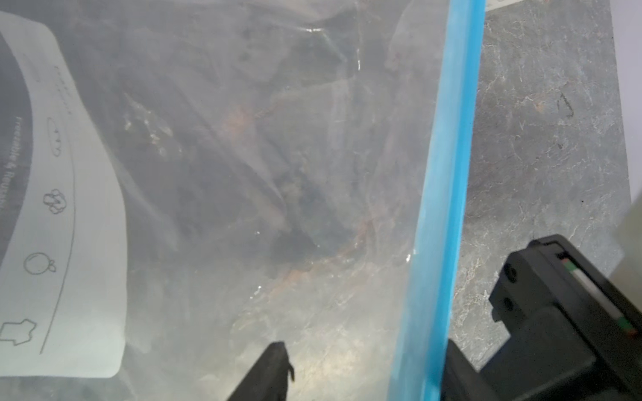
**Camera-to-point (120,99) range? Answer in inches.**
6.6

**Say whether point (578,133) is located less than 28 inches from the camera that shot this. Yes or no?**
Yes.

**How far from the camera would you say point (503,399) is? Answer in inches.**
3.3

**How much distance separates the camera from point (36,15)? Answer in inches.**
6.1

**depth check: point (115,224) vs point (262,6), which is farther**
point (262,6)

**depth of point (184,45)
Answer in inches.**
7.1

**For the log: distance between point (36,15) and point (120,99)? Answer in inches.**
1.8

